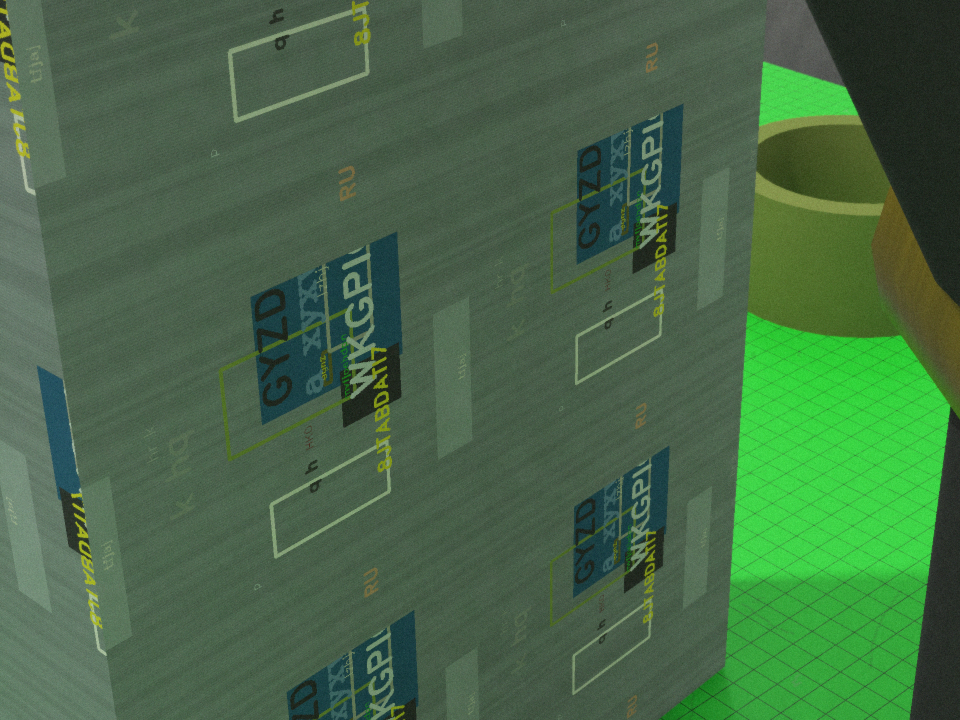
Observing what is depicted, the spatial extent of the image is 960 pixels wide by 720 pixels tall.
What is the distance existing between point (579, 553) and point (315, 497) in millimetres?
92

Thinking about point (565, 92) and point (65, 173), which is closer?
point (65, 173)

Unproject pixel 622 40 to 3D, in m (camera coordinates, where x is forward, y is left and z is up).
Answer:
(0.345, -0.028, 0.063)

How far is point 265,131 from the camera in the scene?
28.3cm

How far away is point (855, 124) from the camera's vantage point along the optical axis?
26.71 inches

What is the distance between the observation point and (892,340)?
62.5cm

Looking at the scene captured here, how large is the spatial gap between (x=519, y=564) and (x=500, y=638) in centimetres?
1.8

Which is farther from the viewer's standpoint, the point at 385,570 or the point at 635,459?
the point at 635,459

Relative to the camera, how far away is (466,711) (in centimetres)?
38.1

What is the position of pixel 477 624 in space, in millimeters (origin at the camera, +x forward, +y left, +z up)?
(373, 1, -57)

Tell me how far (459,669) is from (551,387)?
0.064 metres

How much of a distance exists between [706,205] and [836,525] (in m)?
0.171

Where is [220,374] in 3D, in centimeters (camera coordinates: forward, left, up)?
(29.3, 4.3, -0.2)

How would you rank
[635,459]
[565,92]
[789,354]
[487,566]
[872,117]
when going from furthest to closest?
[789,354], [635,459], [487,566], [565,92], [872,117]

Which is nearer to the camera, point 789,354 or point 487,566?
point 487,566

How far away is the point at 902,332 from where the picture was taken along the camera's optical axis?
287 millimetres

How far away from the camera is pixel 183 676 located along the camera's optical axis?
1.018 feet

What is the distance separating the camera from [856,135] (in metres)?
0.680

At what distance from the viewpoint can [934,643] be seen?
0.294m

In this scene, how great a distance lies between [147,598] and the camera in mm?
297

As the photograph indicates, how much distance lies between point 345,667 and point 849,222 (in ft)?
1.060

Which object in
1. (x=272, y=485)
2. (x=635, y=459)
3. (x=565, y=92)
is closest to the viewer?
(x=272, y=485)

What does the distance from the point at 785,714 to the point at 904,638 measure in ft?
0.158
